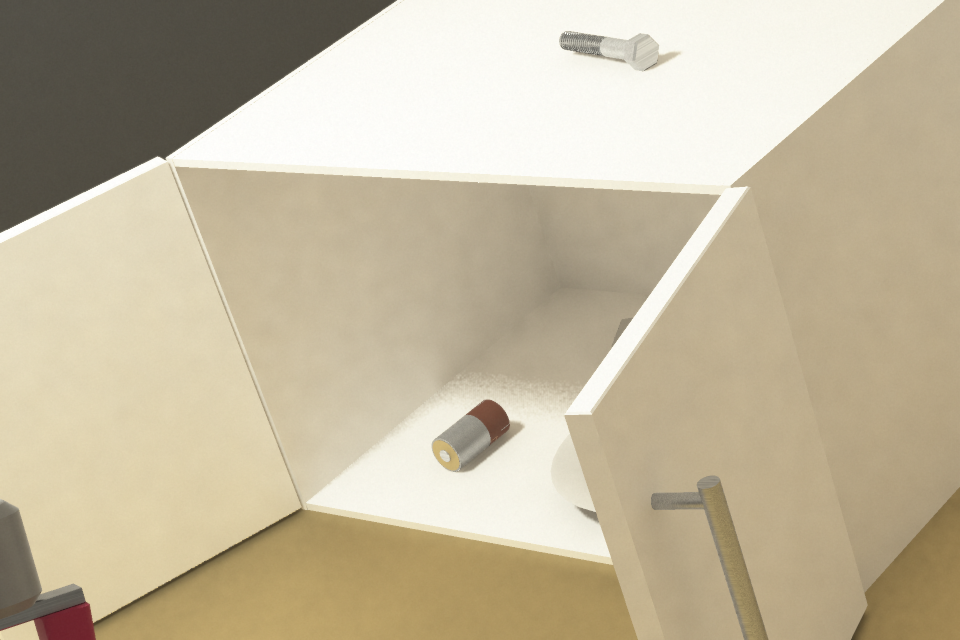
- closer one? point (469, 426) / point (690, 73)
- point (690, 73)
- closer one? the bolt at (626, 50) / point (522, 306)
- the bolt at (626, 50)
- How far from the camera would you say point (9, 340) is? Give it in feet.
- 5.1 ft
